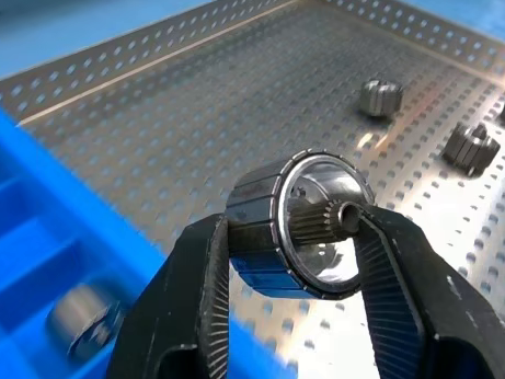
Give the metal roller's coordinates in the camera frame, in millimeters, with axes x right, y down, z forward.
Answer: (166, -9, 316)
